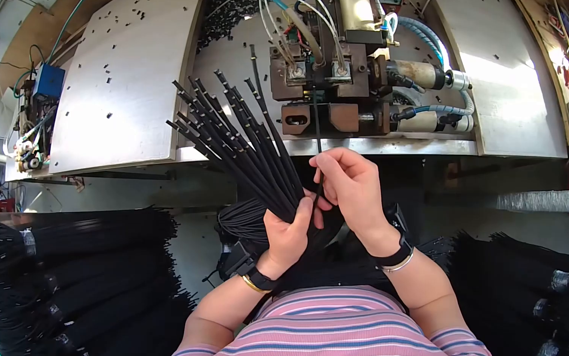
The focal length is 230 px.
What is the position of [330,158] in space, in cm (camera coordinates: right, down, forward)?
(5.5, -2.4, 27.3)

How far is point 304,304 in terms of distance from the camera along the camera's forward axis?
33.9cm

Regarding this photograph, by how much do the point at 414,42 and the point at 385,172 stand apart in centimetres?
34.5

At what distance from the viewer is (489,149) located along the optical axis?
0.890ft

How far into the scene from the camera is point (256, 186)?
0.803ft

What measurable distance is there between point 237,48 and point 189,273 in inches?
43.33

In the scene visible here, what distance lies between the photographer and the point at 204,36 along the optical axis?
47.0 centimetres

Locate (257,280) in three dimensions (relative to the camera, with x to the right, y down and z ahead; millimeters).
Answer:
(-42, 156, 330)

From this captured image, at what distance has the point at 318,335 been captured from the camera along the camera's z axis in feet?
0.71

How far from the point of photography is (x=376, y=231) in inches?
10.37

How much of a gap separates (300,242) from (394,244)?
0.13 m

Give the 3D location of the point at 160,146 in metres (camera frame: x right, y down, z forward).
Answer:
(-0.207, -0.053, 0.344)

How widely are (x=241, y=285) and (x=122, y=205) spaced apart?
134.4 centimetres

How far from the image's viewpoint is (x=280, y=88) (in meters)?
0.27

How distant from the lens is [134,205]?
1.21 metres

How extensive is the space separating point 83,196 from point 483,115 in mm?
2098

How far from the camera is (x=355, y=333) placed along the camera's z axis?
0.21 m
